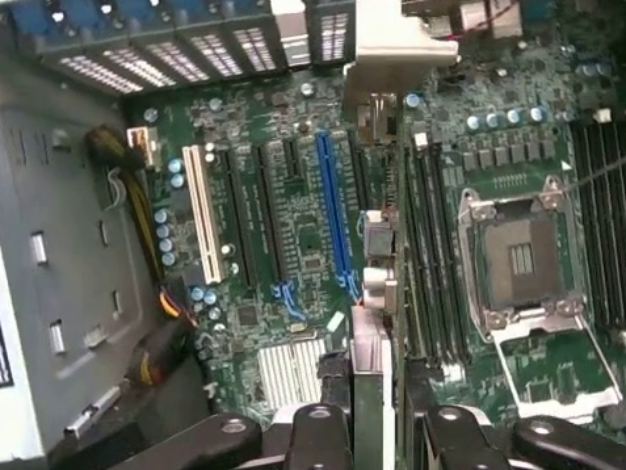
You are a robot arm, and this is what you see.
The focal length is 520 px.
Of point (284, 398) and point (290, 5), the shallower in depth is point (290, 5).
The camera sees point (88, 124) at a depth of 27.9 cm.
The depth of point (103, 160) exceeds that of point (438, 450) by 19.9 cm.
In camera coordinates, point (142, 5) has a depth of 20.8 cm.
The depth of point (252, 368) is 33.9 cm.
